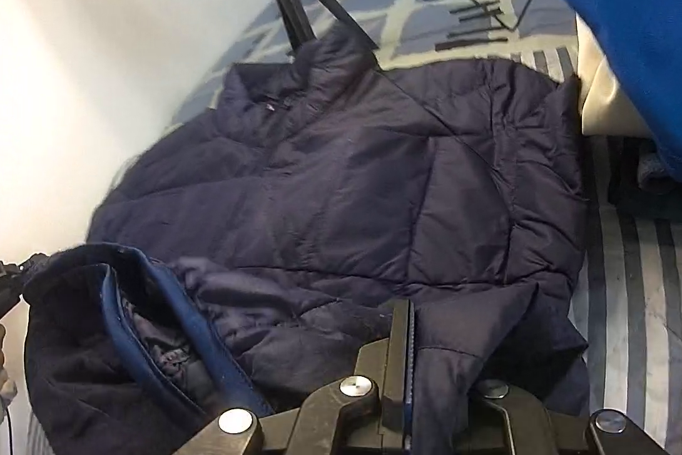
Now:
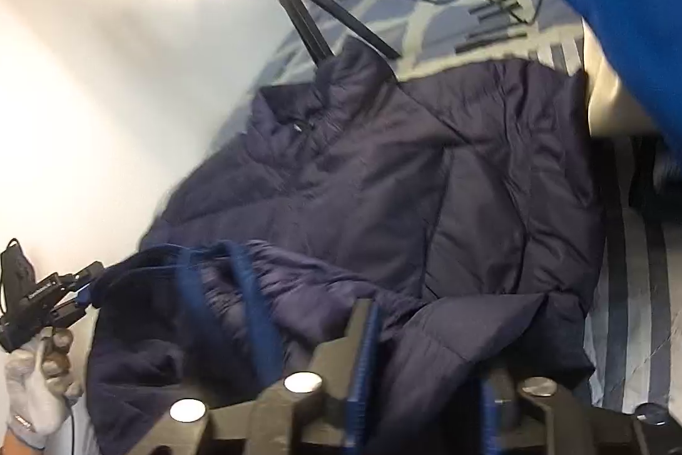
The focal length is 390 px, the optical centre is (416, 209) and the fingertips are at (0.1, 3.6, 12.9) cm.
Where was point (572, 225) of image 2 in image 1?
[560, 212]
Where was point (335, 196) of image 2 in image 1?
[319, 172]
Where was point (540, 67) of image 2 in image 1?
[526, 69]
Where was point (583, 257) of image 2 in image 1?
[570, 240]
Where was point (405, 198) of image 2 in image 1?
[393, 179]
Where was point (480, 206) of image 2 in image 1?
[466, 191]
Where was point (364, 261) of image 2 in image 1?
[351, 237]
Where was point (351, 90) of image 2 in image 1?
[335, 73]
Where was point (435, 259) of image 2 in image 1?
[422, 238]
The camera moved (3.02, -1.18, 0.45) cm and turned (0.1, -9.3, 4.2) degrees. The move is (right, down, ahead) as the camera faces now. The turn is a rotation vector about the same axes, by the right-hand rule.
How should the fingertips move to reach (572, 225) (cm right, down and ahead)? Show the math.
Match in image 1: (560, 212)
Lens distortion: small
Corrected for the turn = (560, 212) rotated by (-0.1, 9.3, -4.2) degrees = (637, 199)
Parallax in x = 637 − 572 = 65 px
Pixels from centre = 637 − 416 = 221 px
Depth = (focal length × move right − pixels from centre × move ahead) / parallax = (390 × 3.02 − 221 × 0.45) / 65 = (1177.8 − 99.45) / 65 = 1078.35 / 65 = 16.6 cm
Right of the camera ≈ 7.1 cm
Down from the camera ≈ 0.7 cm
From the fingertips = (right, down, depth) − fingertips = (7.1, 0.7, 16.6) − (0.1, 3.6, 12.9) = (7.0, -2.9, 3.7) cm
Would the fingertips close on that exact spot? no
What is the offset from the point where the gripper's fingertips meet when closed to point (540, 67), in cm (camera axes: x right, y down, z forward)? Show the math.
Match in image 1: (526, 69)
Lens distortion: noticeable, but triangulation still works here
Corrected for the turn = (526, 69) rotated by (-0.1, 9.3, -4.2) degrees = (587, 51)
Parallax in x = 587 − 540 = 47 px
Pixels from centre = 587 − 416 = 171 px
Depth = (focal length × move right − pixels from centre × move ahead) / parallax = (390 × 3.02 − 171 × 0.45) / 47 = (1177.8 − 76.95) / 47 = 1100.85 / 47 = 23.4 cm
Right of the camera ≈ 8.1 cm
Down from the camera ≈ -9.3 cm
From the fingertips = (right, down, depth) − fingertips = (8.1, -9.3, 23.4) − (0.1, 3.6, 12.9) = (8.0, -12.9, 10.5) cm
Would the fingertips close on that exact spot? no
